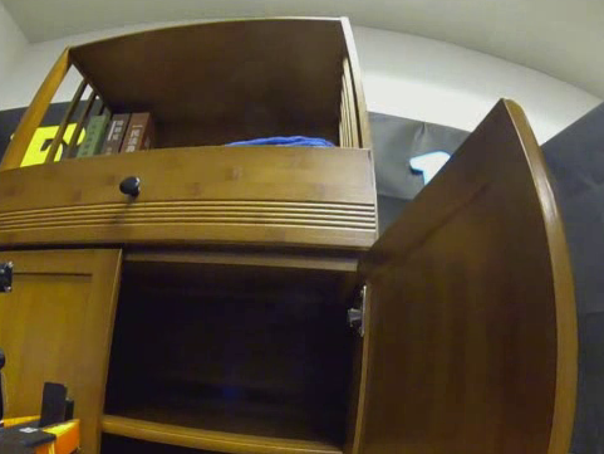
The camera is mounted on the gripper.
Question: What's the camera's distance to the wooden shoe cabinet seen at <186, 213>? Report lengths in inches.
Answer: 17.3 inches

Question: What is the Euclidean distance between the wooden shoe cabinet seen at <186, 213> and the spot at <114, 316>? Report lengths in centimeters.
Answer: 15.3 centimeters

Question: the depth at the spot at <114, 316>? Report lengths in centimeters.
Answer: 39.2 centimeters

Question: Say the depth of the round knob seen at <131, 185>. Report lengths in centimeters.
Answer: 44.0 centimeters

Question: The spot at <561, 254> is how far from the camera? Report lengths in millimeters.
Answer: 133 millimeters

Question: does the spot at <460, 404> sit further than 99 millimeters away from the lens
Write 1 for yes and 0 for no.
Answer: 1

